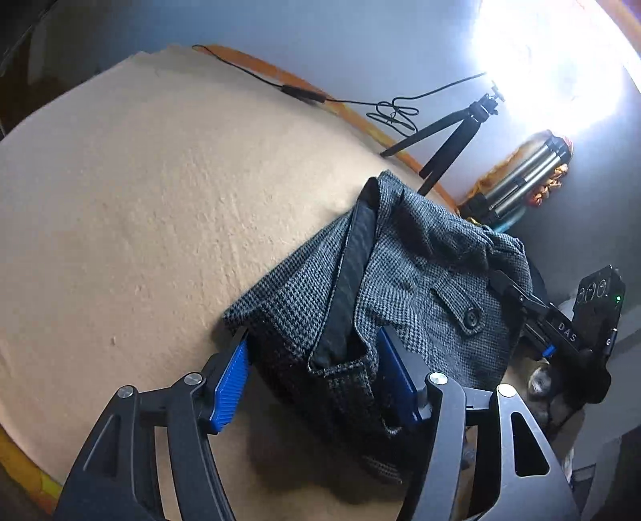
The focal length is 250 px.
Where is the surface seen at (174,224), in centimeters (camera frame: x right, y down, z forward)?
(-9.3, -2.8, 13.9)

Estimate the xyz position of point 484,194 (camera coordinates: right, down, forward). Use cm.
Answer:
(31.7, -13.6, 36.8)

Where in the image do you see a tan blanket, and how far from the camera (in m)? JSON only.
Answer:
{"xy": [152, 208], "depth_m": 0.134}

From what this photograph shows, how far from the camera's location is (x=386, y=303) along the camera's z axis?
0.461ft

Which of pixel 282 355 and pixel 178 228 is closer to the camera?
pixel 282 355

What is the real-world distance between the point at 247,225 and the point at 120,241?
0.295 feet

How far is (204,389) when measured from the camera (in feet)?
0.23

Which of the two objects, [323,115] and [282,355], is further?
[323,115]

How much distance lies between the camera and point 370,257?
162 millimetres

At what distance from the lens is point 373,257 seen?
0.16 metres

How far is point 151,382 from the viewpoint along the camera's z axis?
9.8 cm

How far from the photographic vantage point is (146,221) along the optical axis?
129 millimetres

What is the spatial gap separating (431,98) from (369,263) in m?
0.30

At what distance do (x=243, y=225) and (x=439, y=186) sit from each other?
0.38 meters

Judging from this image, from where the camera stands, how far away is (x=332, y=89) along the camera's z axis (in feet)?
1.02

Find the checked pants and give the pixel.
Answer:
[404,289]

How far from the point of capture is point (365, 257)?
0.527 feet

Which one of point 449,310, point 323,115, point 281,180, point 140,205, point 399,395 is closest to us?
point 399,395

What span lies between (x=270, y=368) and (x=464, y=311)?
150mm
